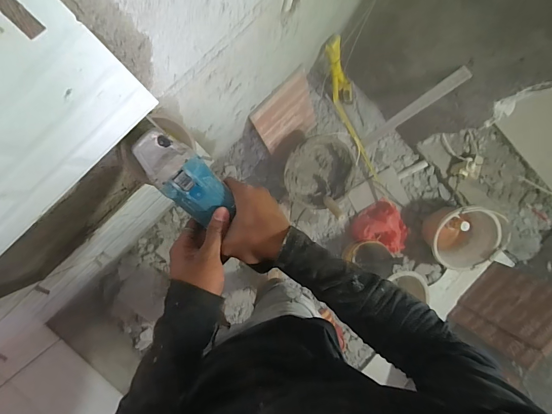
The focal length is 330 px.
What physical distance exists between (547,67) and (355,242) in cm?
84.1

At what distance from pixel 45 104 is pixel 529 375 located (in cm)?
141.5

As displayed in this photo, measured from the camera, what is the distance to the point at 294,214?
1.355 metres

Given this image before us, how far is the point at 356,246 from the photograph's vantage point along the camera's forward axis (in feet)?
4.505

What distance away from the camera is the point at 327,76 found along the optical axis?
129.5 cm

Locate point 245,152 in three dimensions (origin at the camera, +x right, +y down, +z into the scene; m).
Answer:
(-0.125, -0.228, 1.383)

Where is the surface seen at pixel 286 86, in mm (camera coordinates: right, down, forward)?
(36, -393, 1090)

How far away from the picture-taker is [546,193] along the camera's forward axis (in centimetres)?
132.5

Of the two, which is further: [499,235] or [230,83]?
[499,235]

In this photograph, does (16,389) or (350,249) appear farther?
(350,249)

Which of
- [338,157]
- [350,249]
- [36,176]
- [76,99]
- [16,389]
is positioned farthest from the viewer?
[350,249]

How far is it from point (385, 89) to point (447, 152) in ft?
1.336

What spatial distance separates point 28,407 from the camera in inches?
32.59

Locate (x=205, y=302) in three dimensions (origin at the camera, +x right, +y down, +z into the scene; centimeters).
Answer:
(-8.4, 11.4, 39.7)

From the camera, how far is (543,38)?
691 millimetres

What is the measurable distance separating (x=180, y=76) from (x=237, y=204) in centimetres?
19.3

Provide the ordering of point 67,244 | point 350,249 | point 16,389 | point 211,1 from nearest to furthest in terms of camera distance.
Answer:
point 211,1 → point 67,244 → point 16,389 → point 350,249

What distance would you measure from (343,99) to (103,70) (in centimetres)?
119.5

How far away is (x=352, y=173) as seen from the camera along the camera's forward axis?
1.217 meters

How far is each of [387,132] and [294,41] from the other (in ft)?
2.532

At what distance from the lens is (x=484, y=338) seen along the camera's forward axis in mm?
1253

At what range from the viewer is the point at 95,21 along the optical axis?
25.9 centimetres

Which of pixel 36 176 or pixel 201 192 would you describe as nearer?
pixel 36 176
